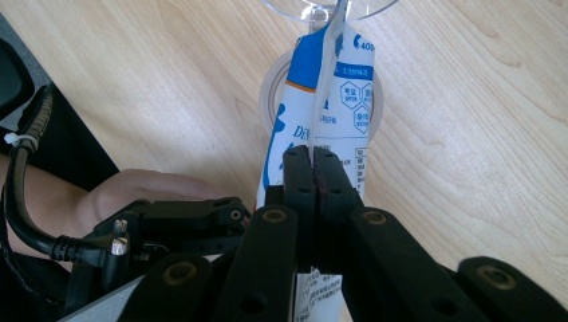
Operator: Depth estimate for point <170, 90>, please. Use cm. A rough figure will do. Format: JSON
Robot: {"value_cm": 29}
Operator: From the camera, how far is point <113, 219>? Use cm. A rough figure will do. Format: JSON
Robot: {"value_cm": 14}
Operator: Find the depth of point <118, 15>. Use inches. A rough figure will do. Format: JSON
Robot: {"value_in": 11}
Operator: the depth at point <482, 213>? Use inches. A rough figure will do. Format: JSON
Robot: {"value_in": 11}
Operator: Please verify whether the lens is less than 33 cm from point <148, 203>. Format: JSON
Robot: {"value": true}
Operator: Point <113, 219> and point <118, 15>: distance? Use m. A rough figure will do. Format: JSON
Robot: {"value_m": 0.24}
